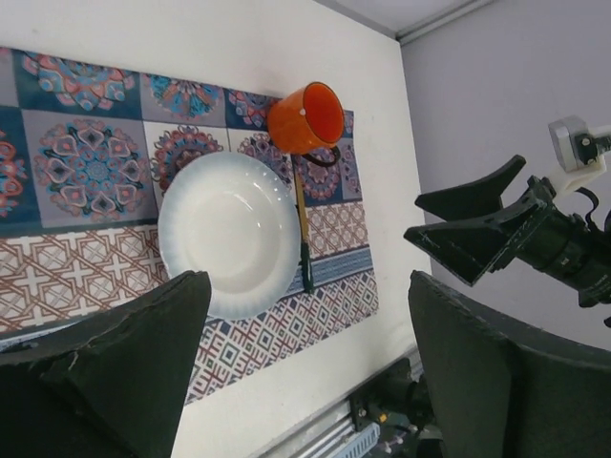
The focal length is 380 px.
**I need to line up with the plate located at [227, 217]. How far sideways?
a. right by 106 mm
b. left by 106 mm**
b

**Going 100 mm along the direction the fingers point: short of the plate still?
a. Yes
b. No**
a

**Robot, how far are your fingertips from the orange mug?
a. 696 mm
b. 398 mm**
b

